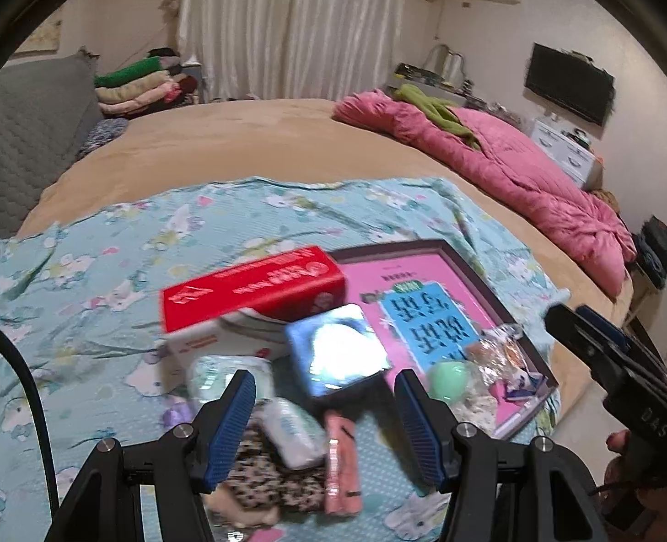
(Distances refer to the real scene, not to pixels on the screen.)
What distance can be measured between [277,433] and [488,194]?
87.0cm

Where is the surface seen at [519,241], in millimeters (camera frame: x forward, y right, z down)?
(532, 416, -77)

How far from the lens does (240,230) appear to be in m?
0.45

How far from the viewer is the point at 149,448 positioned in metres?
0.06

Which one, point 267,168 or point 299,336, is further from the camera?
point 267,168

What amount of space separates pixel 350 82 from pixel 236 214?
2907 mm

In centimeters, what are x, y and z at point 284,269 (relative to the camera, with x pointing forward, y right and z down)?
(26.9, -4.7, -0.2)

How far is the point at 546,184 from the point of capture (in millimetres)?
703

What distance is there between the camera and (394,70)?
2624 mm

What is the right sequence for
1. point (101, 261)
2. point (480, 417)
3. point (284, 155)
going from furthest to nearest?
point (284, 155) > point (101, 261) > point (480, 417)

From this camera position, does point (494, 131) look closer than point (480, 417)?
No

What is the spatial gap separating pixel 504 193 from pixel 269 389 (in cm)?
82.3

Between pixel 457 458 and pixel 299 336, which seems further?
pixel 299 336

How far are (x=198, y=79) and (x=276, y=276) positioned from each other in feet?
8.68

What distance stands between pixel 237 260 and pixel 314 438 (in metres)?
0.29

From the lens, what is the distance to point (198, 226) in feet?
1.46

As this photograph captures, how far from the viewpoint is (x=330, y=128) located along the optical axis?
1.01 m

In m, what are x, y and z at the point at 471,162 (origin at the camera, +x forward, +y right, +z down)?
(0.788, 0.446, -0.364)

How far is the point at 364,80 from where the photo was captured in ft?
8.62

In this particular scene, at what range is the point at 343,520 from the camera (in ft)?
0.54

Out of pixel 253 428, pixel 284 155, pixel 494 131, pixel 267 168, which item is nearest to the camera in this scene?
pixel 253 428

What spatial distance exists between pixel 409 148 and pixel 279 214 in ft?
2.23

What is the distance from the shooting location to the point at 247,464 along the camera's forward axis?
6.54 inches
